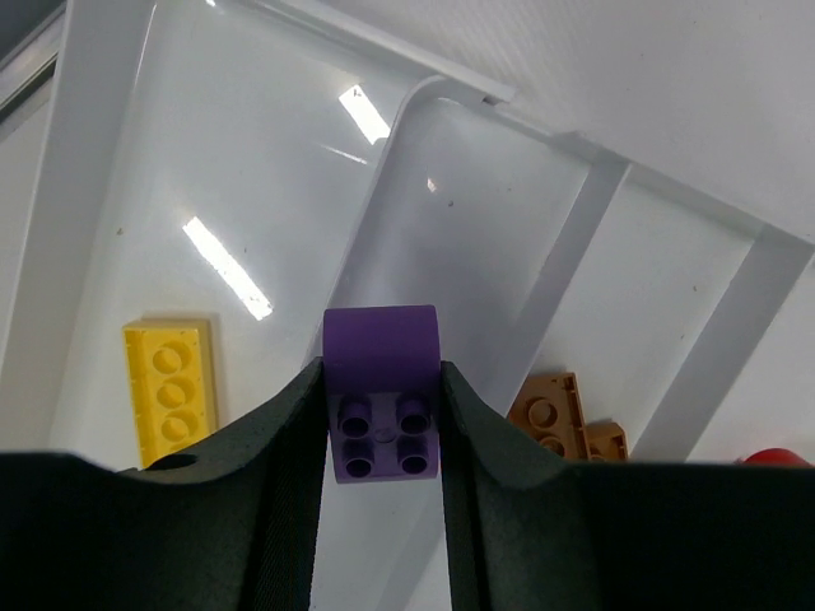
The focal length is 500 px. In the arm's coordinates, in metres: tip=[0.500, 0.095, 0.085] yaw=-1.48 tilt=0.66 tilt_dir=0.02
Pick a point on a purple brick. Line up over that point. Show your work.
Purple brick: at (380, 399)
Where the gripper would land: (385, 367)
Gap right in the picture ≈ -0.001 m
Gap up in the picture ≈ -0.004 m
Picture right, in the arm's axes = (cos(yaw), sin(yaw)) = (cos(-1.48), sin(-1.48)) = (0.091, -0.996)
Picture up, in the arm's axes = (-sin(yaw), cos(yaw)) = (0.996, 0.091)
Move = gap right × picture right + gap up × picture up = -0.001 × (0.091, -0.996) + (-0.004) × (0.996, 0.091) = (-0.004, 0.001) m
Target = tip + move = (0.500, 0.095) + (-0.004, 0.001) = (0.496, 0.096) m
Distance to move = √((-0.004)² + 0.001²) = 0.004 m
Lined up to begin with (within 0.02 m)? 0.004 < 0.02, so yes
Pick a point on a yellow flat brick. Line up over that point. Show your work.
Yellow flat brick: at (170, 388)
Where the gripper would land: (385, 367)
Gap right in the picture ≈ -0.092 m
Gap up in the picture ≈ -0.031 m
Picture right, in the arm's axes = (cos(yaw), sin(yaw)) = (cos(-1.48), sin(-1.48)) = (0.091, -0.996)
Picture up, in the arm's axes = (-sin(yaw), cos(yaw)) = (0.996, 0.091)
Move = gap right × picture right + gap up × picture up = -0.092 × (0.091, -0.996) + (-0.031) × (0.996, 0.091) = (-0.039, 0.089) m
Target = tip + move = (0.500, 0.095) + (-0.039, 0.089) = (0.461, 0.184) m
Distance to move = √((-0.039)² + 0.089²) = 0.097 m
Lined up to begin with (within 0.02 m)? 0.097 ≥ 0.02, so no
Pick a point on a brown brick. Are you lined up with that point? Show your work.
Brown brick: at (567, 413)
Where the gripper would land: (385, 367)
Gap right in the picture ≈ 0.078 m
Gap up in the picture ≈ -0.040 m
Picture right, in the arm's axes = (cos(yaw), sin(yaw)) = (cos(-1.48), sin(-1.48)) = (0.091, -0.996)
Picture up, in the arm's axes = (-sin(yaw), cos(yaw)) = (0.996, 0.091)
Move = gap right × picture right + gap up × picture up = 0.078 × (0.091, -0.996) + (-0.040) × (0.996, 0.091) = (-0.033, -0.081) m
Target = tip + move = (0.500, 0.095) + (-0.033, -0.081) = (0.467, 0.014) m
Distance to move = √((-0.033)² + (-0.081)²) = 0.087 m
Lined up (within 0.02 m)? 0.087 ≥ 0.02, so no
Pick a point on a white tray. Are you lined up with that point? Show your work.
White tray: at (103, 191)
Where the gripper would land: (385, 367)
Gap right in the picture ≈ -0.110 m
Gap up in the picture ≈ 0.051 m
Picture right, in the arm's axes = (cos(yaw), sin(yaw)) = (cos(-1.48), sin(-1.48)) = (0.091, -0.996)
Picture up, in the arm's axes = (-sin(yaw), cos(yaw)) = (0.996, 0.091)
Move = gap right × picture right + gap up × picture up = -0.110 × (0.091, -0.996) + 0.051 × (0.996, 0.091) = (0.041, 0.114) m
Target = tip + move = (0.500, 0.095) + (0.041, 0.114) = (0.541, 0.209) m
Distance to move = √(0.041² + 0.114²) = 0.121 m
Lined up (within 0.02 m)? 0.121 ≥ 0.02, so no
